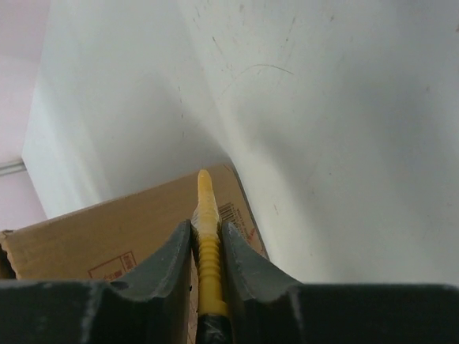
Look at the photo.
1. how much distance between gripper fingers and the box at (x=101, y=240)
83 mm.
